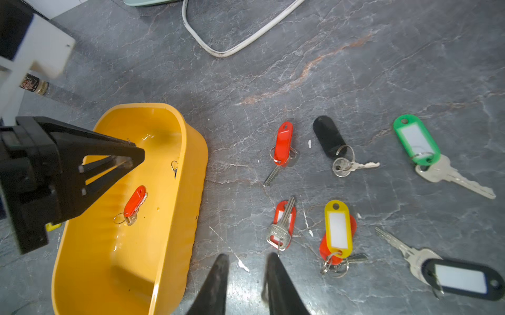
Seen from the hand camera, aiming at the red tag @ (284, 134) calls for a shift up.
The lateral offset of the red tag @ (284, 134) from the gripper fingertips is 4 centimeters right.
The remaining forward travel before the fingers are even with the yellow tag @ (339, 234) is 6 centimeters.
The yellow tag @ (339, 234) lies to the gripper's right.
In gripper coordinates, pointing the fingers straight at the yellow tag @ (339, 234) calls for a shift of 9 centimeters right and 5 centimeters down.
